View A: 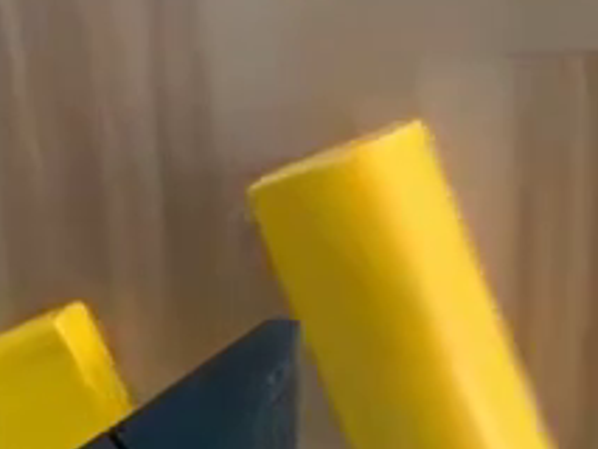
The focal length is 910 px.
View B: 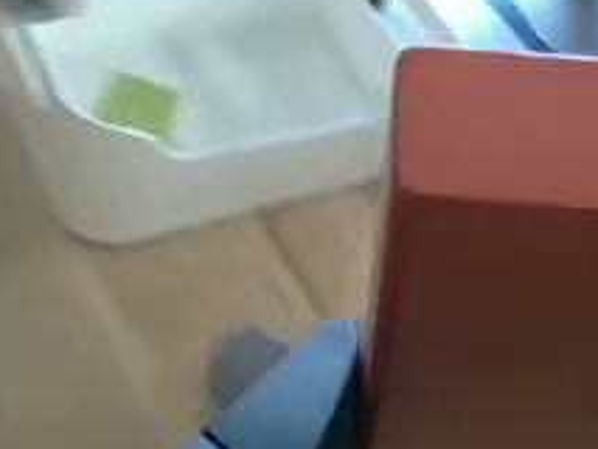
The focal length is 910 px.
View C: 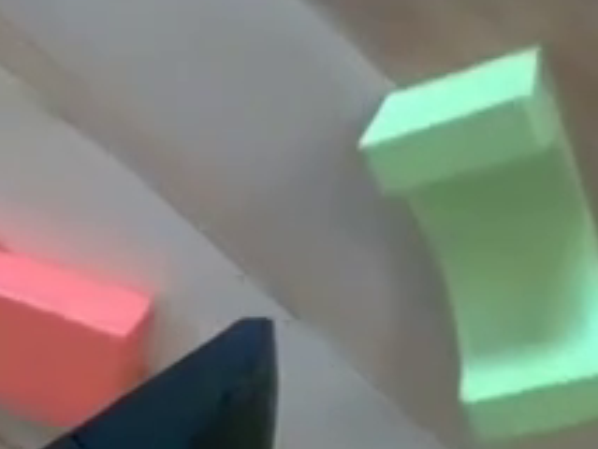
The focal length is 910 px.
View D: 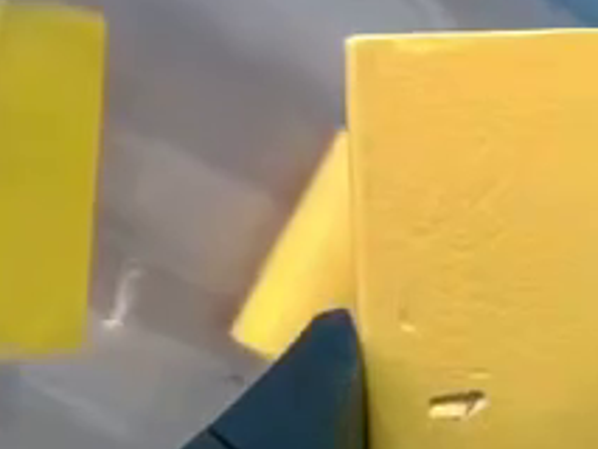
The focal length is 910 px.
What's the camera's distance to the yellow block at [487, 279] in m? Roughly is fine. 0.09 m.
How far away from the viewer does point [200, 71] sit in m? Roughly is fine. 0.24 m.
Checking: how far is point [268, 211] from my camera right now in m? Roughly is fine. 0.25 m.
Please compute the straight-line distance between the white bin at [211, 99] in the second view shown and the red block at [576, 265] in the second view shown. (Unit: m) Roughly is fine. 0.42 m.
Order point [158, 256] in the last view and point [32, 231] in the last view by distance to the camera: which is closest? Point [32, 231] in the last view.
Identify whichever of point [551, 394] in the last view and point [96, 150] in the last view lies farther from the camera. Point [96, 150] in the last view.
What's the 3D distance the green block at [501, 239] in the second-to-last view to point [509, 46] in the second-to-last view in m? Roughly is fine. 0.04 m.
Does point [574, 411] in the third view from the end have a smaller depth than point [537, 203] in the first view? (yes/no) Yes.
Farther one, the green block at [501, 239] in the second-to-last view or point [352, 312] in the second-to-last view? Point [352, 312] in the second-to-last view.
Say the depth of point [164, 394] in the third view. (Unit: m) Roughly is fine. 0.09 m.
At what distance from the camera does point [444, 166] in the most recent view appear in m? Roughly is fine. 0.09 m.
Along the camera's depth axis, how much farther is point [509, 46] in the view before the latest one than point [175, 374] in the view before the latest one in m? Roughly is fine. 0.07 m.
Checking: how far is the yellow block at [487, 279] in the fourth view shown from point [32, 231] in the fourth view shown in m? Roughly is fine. 0.14 m.
